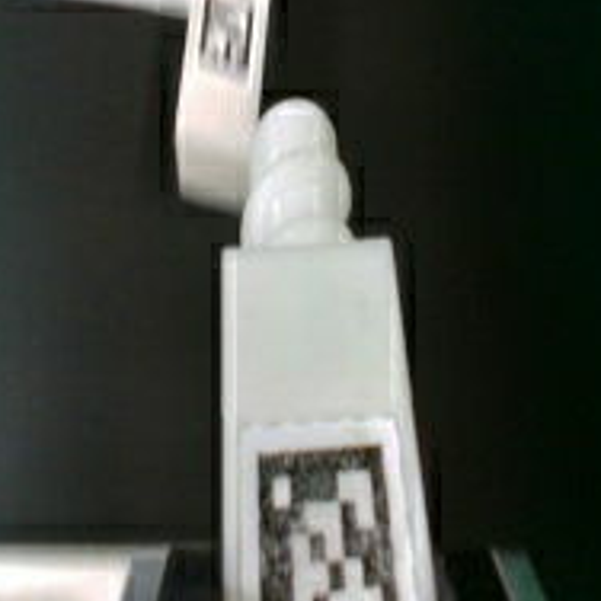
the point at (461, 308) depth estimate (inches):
9.1
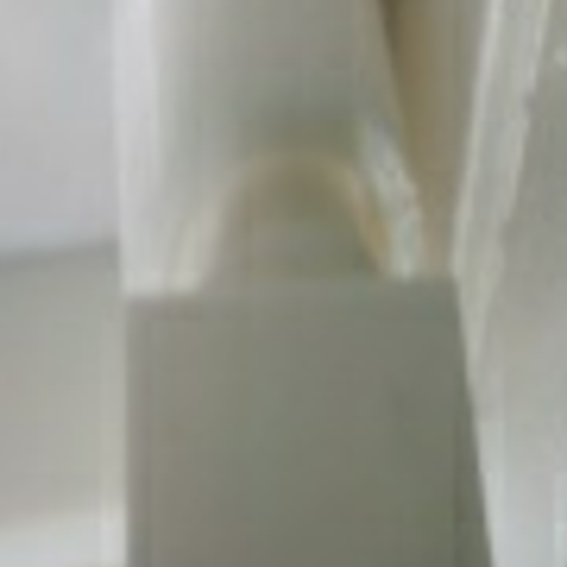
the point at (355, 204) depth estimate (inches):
4.0
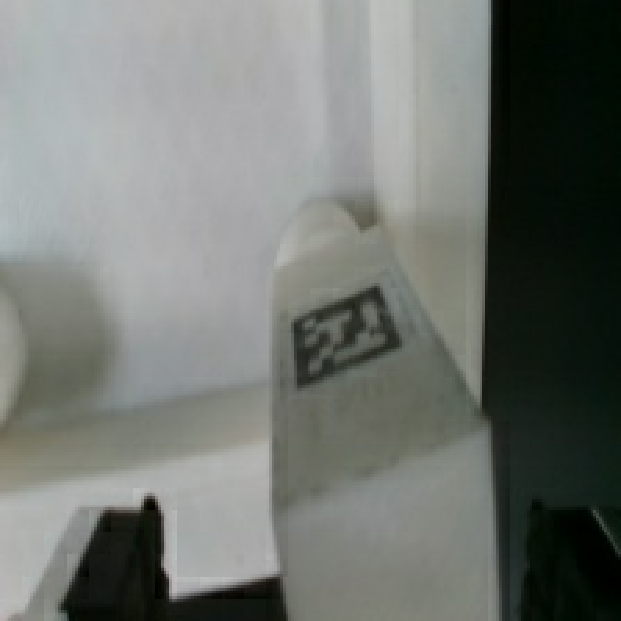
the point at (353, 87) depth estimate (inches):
5.6
